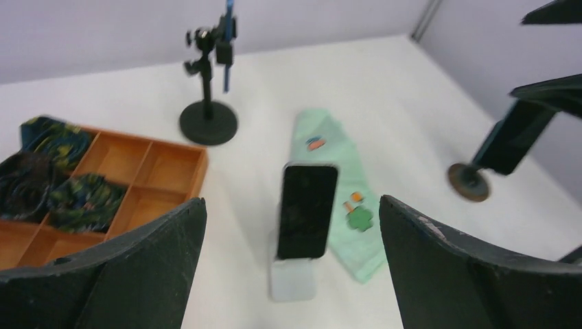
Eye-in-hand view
fingertip-to-phone stand @ (292, 277) distance: 0.33 meters.
the dark phone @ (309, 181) distance from fingertips: 0.21 meters.
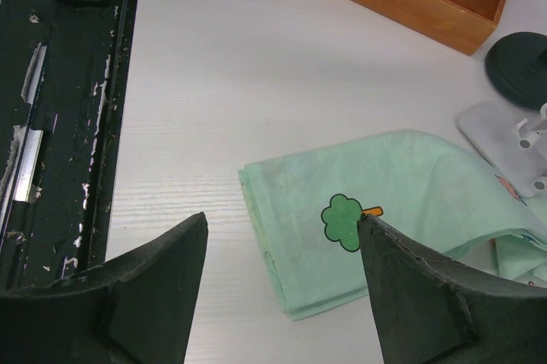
fingertip-to-white folding stand @ (504, 139) distance: 0.33 meters.
